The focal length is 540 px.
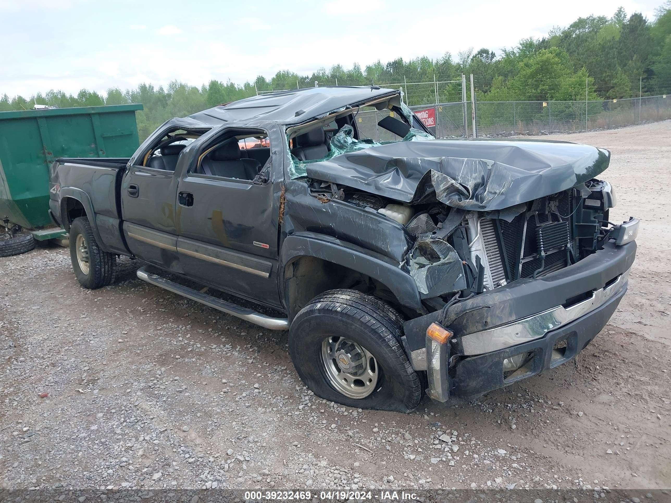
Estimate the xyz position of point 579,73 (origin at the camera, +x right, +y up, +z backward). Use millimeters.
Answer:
(16974, 12407, -37344)

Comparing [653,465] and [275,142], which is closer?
[653,465]

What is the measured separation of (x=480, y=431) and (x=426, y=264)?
1081 mm

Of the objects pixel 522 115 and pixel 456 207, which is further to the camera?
pixel 522 115

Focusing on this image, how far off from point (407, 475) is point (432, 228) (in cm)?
132

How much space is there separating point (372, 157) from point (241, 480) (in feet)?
6.69

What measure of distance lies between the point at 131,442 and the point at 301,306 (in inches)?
52.8

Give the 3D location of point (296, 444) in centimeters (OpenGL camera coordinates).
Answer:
(-23, -112, -312)

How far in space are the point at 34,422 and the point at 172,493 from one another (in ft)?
4.38

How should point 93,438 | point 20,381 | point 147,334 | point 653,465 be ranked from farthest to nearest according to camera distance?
point 147,334 > point 20,381 > point 93,438 > point 653,465

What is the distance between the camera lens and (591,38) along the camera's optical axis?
53.8 meters

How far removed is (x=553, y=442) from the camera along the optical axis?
299 cm

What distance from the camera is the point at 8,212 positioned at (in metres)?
8.05

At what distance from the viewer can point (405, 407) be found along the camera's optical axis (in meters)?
3.14

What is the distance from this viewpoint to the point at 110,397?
3752 mm

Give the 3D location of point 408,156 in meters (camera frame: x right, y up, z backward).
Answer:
(0.46, 0.60, -3.36)

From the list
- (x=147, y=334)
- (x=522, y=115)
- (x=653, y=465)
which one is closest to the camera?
(x=653, y=465)

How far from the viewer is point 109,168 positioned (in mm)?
5250

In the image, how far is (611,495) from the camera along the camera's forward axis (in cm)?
258

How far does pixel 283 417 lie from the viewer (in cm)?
340

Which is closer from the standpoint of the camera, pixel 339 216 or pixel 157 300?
pixel 339 216

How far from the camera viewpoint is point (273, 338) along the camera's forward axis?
454cm

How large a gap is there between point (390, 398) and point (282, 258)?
1120 millimetres
